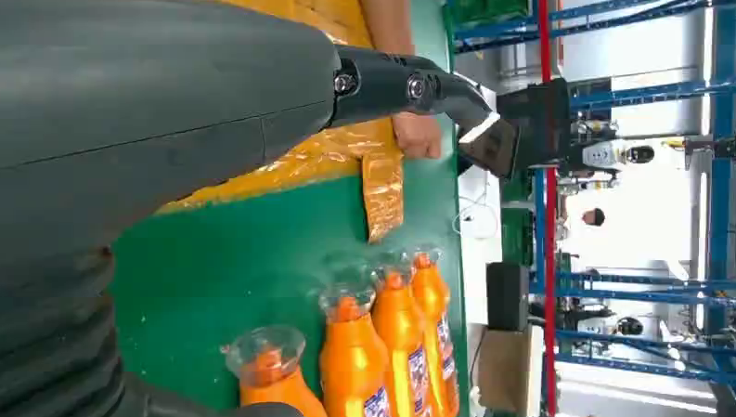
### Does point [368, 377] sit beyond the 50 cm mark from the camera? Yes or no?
no

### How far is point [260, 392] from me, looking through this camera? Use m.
approximately 0.316 m

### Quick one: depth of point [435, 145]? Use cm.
approximately 61.4 cm

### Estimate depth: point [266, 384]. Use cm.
approximately 31.7 cm

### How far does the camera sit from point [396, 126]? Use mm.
approximately 582 mm

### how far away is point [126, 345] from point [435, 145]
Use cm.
approximately 47.8 cm

